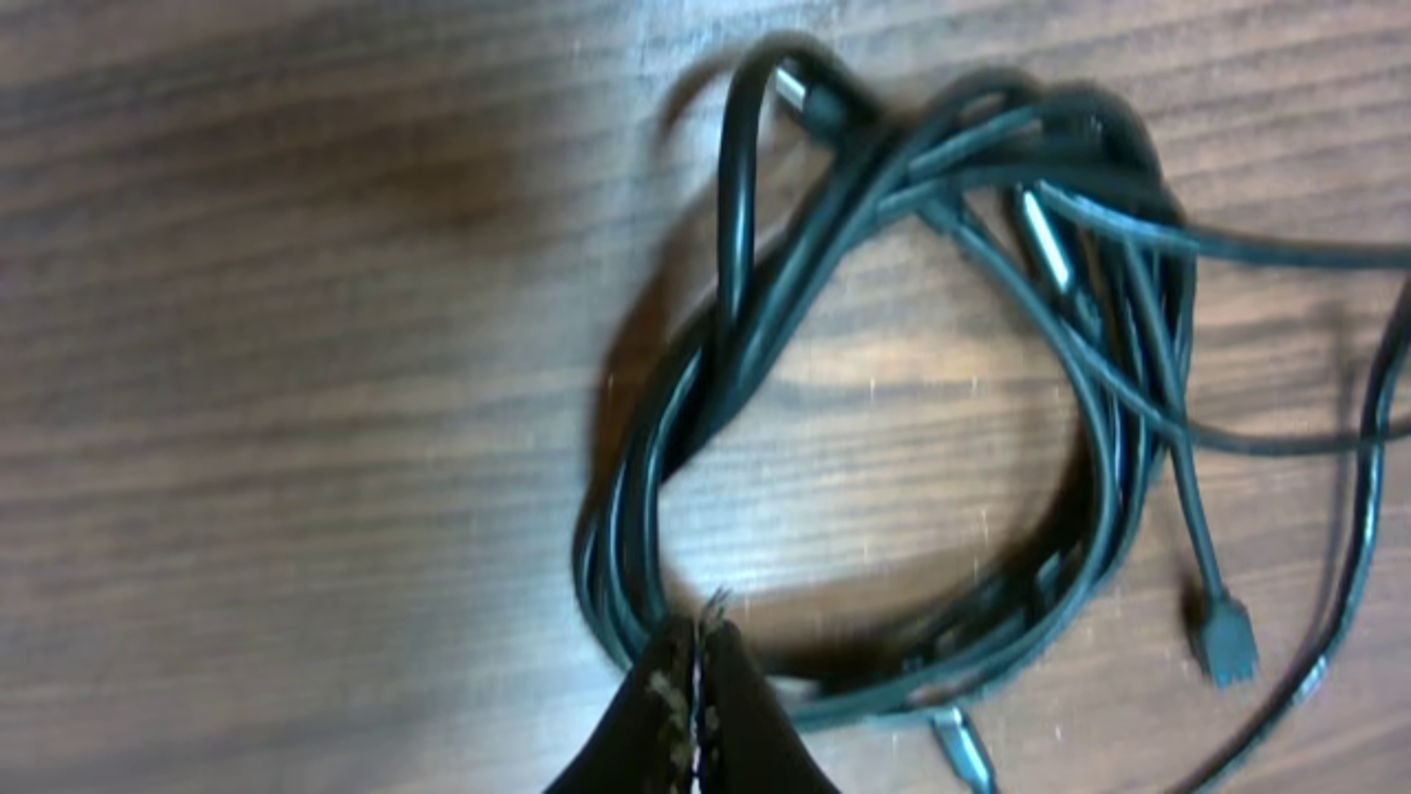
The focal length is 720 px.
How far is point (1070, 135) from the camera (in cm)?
12.0
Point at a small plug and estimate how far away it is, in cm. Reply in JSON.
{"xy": [1222, 638], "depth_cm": 19.6}
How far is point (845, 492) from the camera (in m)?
0.161
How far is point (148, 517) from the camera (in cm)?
13.0
